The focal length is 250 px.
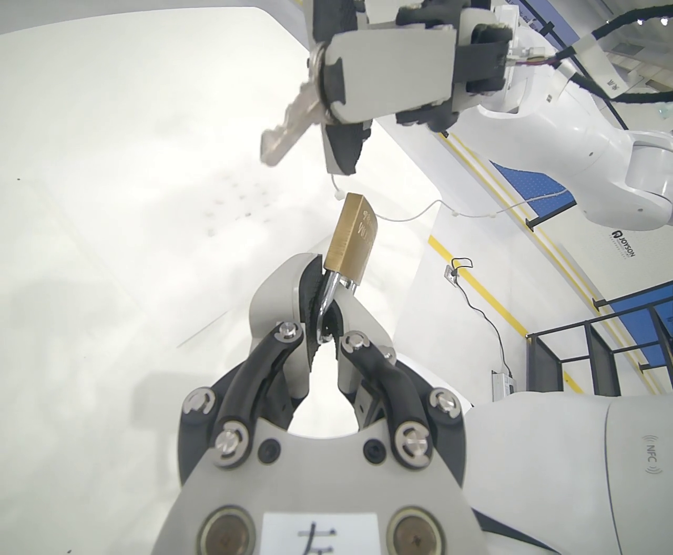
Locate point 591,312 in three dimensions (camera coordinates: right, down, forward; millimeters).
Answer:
(3750, 498, 3311)

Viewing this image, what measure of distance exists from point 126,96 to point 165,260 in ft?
0.684

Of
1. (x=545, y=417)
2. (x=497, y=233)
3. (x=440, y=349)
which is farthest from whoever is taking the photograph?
(x=497, y=233)

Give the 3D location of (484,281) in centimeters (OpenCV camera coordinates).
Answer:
(125.3, 2.8, 196.8)

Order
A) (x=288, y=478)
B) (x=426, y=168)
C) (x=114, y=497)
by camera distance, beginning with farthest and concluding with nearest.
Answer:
(x=426, y=168) → (x=114, y=497) → (x=288, y=478)

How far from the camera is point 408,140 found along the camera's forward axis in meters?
2.173

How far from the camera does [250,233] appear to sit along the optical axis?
11.51 inches

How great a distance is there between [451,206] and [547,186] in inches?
57.06

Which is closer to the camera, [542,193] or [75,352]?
[75,352]

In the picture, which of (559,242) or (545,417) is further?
(559,242)

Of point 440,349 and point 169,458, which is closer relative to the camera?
point 169,458

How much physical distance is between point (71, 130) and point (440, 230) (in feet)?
6.611

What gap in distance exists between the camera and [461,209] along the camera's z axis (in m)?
2.214

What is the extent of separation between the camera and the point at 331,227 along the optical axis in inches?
14.40

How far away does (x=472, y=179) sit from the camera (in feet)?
8.575

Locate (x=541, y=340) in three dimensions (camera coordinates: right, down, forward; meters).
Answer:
(1.747, 0.512, 1.960)

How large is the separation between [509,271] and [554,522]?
8.301ft

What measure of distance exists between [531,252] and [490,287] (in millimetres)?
1358

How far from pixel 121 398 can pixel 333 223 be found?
0.305 meters

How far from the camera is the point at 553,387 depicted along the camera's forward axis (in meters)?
1.789

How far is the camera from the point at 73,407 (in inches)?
6.54

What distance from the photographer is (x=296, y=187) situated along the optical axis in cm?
35.6

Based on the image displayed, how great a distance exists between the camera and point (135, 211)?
0.768 ft
